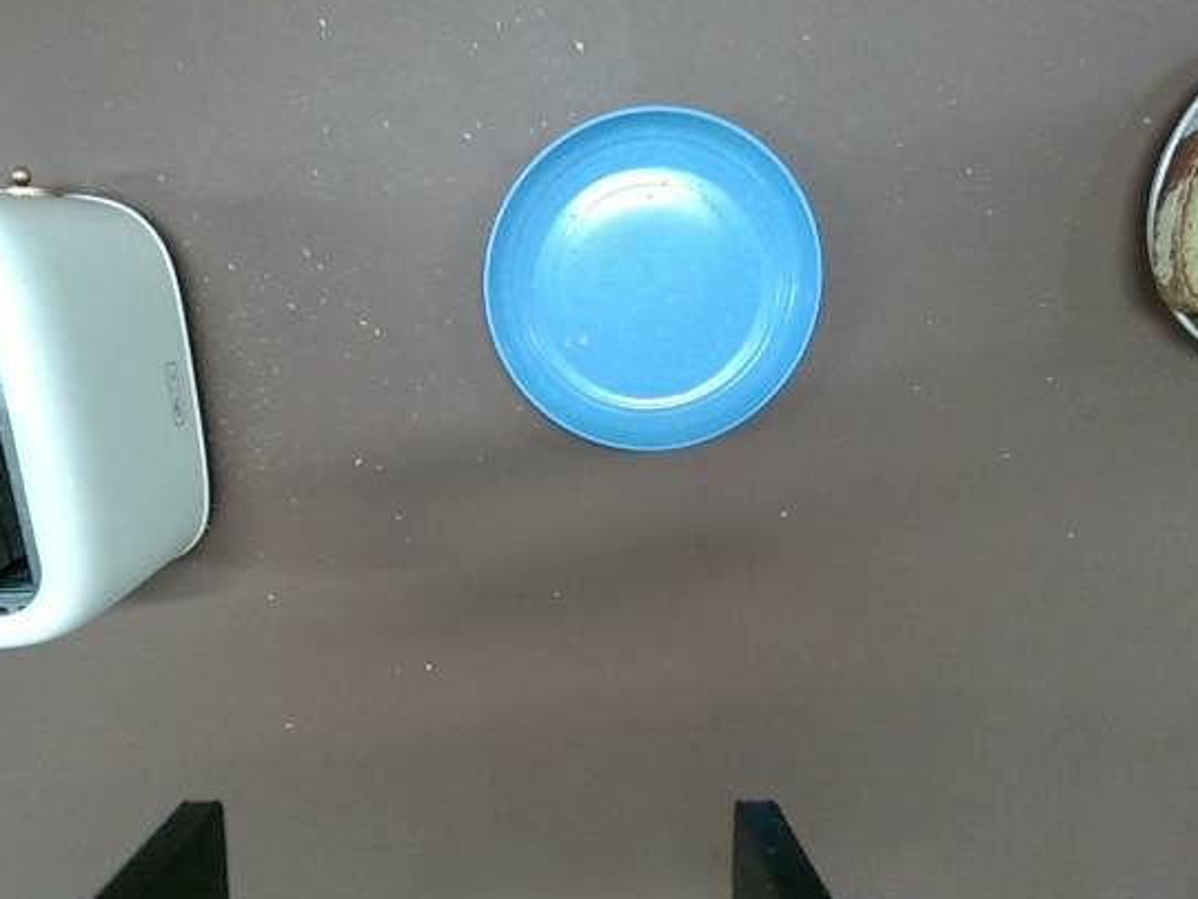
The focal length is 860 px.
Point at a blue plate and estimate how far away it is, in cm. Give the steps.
Pixel: (655, 245)
Endpoints: (653, 107), (653, 449)
Span in pixels = 449 - 107 = 342 px
Real span ≈ 19.9 cm
Distance from the camera = focal length · real span / span in pixels = 860 · 19.9 / 342 = 50.0 cm
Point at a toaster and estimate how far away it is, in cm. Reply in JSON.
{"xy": [21, 305], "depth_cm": 38.8}
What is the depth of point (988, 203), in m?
0.513
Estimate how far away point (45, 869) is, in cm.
66.6
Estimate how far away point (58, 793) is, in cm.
64.6
